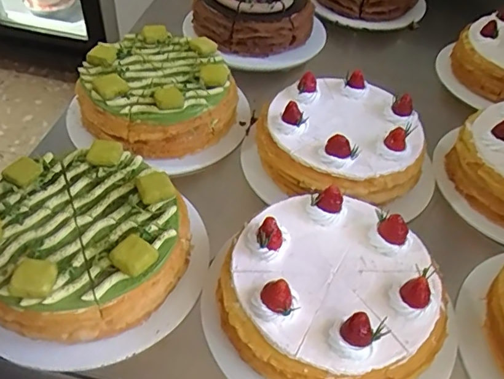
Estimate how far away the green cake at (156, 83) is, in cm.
56.6
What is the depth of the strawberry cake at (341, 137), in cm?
53.2
